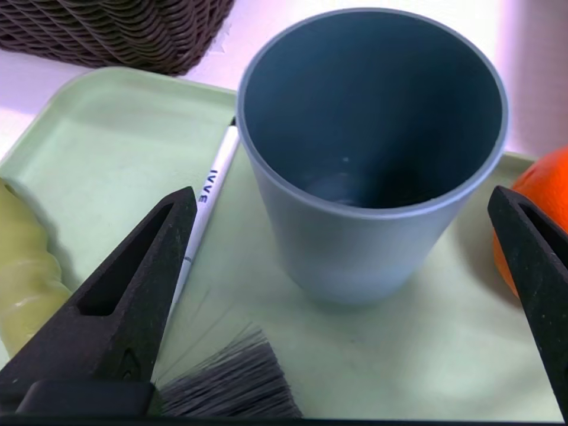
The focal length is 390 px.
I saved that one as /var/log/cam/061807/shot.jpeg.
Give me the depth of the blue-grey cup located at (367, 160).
About 7.1 inches.
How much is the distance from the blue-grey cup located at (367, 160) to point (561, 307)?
About 4.5 inches.
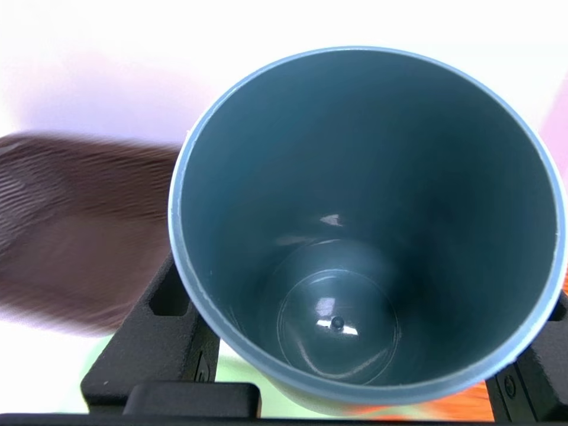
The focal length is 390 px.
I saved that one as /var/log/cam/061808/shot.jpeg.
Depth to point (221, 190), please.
About 3.8 inches.
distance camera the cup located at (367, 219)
About 5.6 inches.
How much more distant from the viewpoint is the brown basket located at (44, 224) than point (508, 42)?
About 10.4 inches.
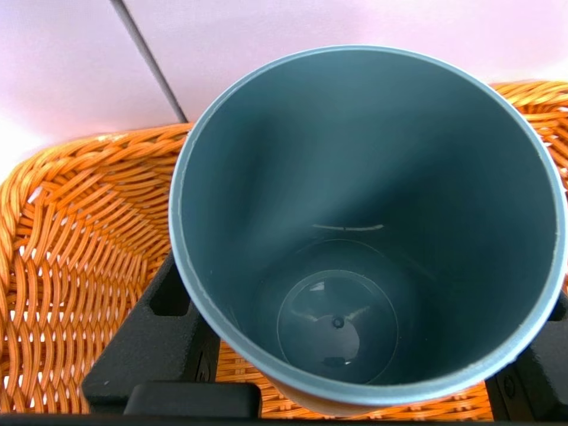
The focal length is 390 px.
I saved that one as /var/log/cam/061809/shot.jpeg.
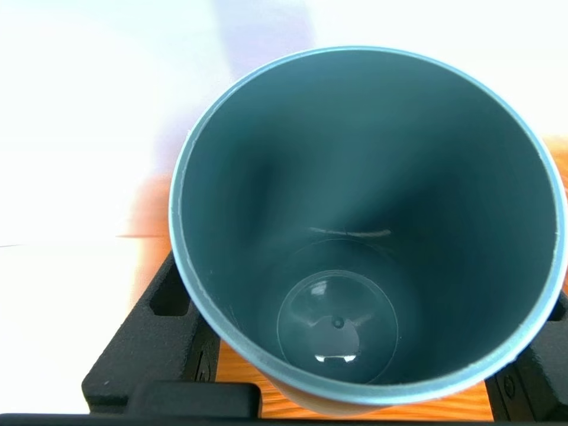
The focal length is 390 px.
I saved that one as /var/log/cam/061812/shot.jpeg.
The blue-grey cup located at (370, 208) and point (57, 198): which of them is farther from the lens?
Point (57, 198).
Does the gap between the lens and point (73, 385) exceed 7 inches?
Yes.
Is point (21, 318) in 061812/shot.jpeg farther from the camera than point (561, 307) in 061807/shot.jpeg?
Yes.
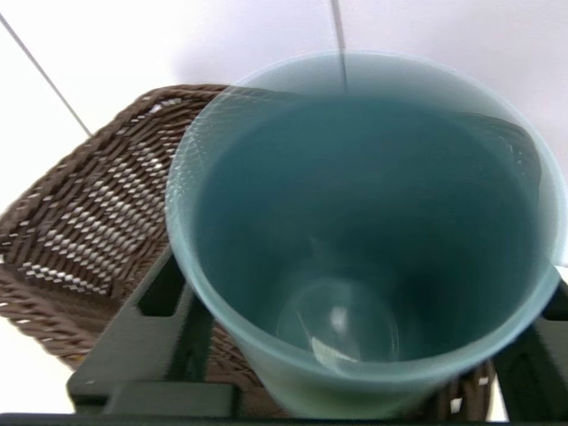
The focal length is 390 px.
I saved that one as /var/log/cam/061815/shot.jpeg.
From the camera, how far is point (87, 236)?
About 11.7 inches.
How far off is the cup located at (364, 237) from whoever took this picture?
About 5.7 inches.
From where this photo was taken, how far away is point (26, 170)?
About 19.1 inches.
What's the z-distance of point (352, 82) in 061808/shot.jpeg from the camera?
About 3.8 inches.
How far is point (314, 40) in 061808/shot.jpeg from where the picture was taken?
About 10.9 inches.
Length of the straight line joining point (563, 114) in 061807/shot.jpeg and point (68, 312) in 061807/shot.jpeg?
About 10.6 inches.
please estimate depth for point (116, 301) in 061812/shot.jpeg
About 11.9 inches.
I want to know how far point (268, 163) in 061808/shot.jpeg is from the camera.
About 4.3 inches.
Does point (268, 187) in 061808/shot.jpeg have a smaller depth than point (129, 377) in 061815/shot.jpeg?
No.
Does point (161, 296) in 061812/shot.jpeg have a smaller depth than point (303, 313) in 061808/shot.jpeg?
Yes.
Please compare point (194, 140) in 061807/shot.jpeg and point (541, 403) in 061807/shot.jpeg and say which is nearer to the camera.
Point (541, 403) in 061807/shot.jpeg.
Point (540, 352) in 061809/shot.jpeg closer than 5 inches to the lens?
Yes.
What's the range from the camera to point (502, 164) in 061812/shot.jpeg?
About 3.3 inches.
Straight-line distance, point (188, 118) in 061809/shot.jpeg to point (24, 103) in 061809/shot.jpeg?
About 2.6 inches.
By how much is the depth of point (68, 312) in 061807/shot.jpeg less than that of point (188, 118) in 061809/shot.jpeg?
4.6 inches.
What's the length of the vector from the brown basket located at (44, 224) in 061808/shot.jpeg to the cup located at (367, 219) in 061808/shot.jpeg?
About 19.3 inches.
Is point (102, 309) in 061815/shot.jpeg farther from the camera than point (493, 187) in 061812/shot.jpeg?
Yes.
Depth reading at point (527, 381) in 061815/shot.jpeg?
About 2.8 inches.
